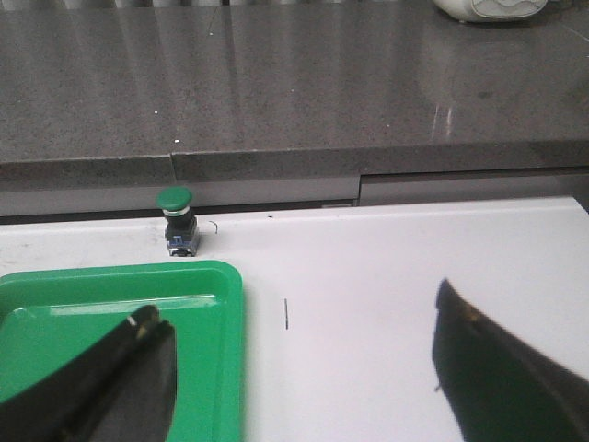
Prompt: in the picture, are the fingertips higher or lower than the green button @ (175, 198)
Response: lower

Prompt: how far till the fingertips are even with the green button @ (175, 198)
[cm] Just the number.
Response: 36.7

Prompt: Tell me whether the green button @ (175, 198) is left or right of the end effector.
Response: left

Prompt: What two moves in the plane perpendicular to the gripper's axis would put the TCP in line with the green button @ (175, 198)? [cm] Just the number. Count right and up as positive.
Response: -13.2, -9.0

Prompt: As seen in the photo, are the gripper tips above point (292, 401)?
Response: yes

